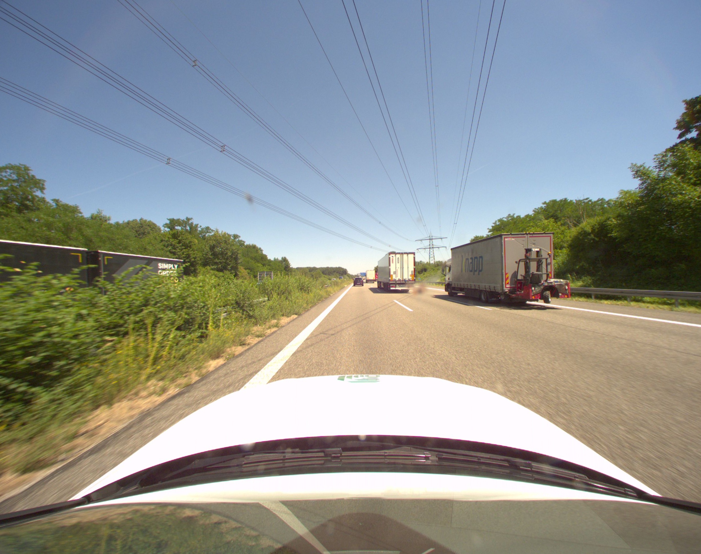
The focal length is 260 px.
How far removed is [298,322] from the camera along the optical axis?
9269 mm

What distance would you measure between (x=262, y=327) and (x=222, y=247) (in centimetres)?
5301

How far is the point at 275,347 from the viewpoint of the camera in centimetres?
581

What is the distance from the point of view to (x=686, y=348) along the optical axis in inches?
209

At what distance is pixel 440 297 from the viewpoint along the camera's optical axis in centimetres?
1939

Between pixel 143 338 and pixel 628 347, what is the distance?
29.6ft

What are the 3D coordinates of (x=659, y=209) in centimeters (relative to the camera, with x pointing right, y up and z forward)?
(1747, 375, 1509)

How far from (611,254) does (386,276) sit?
1901 cm

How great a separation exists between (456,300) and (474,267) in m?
2.31

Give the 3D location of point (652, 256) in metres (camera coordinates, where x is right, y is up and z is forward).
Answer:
(20.69, 1.33, 18.26)

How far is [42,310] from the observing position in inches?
110

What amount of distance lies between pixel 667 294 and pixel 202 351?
58.6ft

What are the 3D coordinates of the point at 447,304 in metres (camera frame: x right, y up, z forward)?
(5.03, -1.58, 14.39)

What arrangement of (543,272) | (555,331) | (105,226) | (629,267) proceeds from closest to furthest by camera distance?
(555,331) < (543,272) < (629,267) < (105,226)

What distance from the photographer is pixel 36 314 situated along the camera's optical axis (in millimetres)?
2925

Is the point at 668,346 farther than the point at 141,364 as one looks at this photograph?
Yes

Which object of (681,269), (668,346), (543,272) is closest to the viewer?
(668,346)

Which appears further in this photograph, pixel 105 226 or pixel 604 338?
pixel 105 226

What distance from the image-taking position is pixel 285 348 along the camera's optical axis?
5747 millimetres

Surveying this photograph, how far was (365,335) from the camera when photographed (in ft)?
22.7

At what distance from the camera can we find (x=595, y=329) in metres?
7.28

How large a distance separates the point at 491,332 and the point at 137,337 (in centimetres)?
776

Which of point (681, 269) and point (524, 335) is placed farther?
point (681, 269)
